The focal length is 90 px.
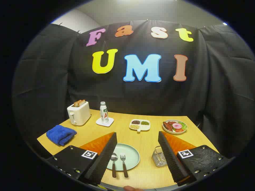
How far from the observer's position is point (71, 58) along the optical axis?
3.059 ft

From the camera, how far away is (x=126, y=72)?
2.661 ft

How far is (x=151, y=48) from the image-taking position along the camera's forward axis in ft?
2.368

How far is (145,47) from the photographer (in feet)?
2.398

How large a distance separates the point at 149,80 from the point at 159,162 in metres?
0.724

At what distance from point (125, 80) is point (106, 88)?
0.737ft

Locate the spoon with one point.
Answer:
(114, 163)

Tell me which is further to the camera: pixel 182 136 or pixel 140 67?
pixel 140 67

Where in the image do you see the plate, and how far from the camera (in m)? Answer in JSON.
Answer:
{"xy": [131, 154], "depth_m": 0.336}

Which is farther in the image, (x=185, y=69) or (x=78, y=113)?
(x=185, y=69)

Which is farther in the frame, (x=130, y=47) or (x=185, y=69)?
(x=130, y=47)

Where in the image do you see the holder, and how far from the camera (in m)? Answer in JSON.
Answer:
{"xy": [159, 157], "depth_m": 0.230}

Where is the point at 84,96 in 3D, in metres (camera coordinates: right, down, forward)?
(-0.524, 0.004, 0.958)

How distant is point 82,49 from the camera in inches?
34.73

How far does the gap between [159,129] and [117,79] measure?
2.093 feet

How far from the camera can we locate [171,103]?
0.773m

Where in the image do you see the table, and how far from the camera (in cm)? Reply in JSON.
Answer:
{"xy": [147, 140], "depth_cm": 45.0}

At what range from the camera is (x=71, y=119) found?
1.839 feet

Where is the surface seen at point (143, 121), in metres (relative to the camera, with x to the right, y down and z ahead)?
(0.129, 0.247, 0.677)

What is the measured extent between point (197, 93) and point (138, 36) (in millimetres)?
937

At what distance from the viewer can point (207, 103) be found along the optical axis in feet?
2.167
